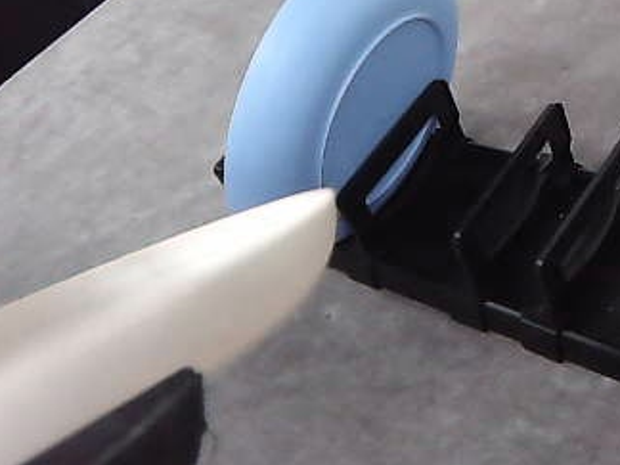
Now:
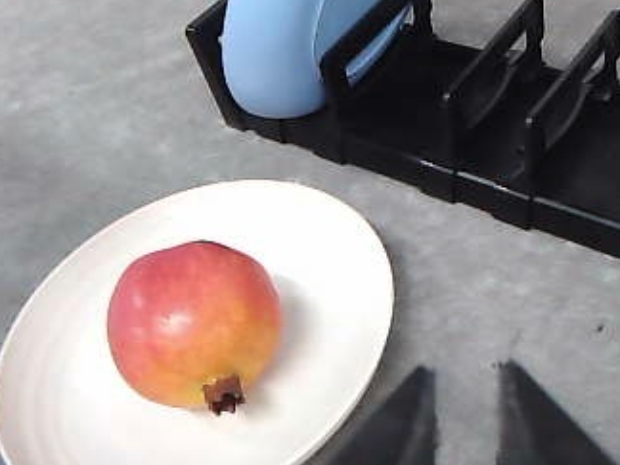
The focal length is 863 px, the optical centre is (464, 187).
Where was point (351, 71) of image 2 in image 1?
[372, 199]
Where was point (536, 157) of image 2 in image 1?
[558, 291]
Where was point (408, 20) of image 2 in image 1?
[438, 126]
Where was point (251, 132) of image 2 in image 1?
hidden
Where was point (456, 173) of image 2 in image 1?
[484, 303]
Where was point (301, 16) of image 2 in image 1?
[302, 168]
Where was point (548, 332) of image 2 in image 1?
out of view
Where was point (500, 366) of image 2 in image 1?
out of view
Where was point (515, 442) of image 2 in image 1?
on the gripper
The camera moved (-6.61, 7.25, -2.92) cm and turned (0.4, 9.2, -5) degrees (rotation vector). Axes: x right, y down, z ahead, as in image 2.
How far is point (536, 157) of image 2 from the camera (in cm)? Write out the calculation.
Match in image 1: (558, 291)
Lens distortion: small
Without the rotation = (558, 291) rotated by (-0.4, -9.2, 5) degrees = (410, 298)
Disparity in y = 298 - 157 = 141 px
Pixels from centre = 298 - 187 = 111 px
Depth = (focal length * move down - pixels from centre * move ahead) / disparity = (863 * 7.25 - 111 * (-2.92)) / 141 = (6256.75 - (-324.12)) / 141 = 6580.87 / 141 = 46.7 cm
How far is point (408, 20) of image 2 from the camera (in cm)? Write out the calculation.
Match in image 1: (438, 126)
Lens distortion: small
Without the rotation = (438, 126) rotated by (-0.4, -9.2, 5) degrees = (303, 123)
Disparity in x = 303 - 408 = -105 px
Pixels from centre = 303 - 464 = -161 px
Depth = (focal length * move right - pixels from centre * move ahead) / disparity = (863 * (-6.61) - (-161) * (-2.92)) / (-105) = (-5704.43 - 470.12) / (-105) = -6174.55 / (-105) = 58.8 cm
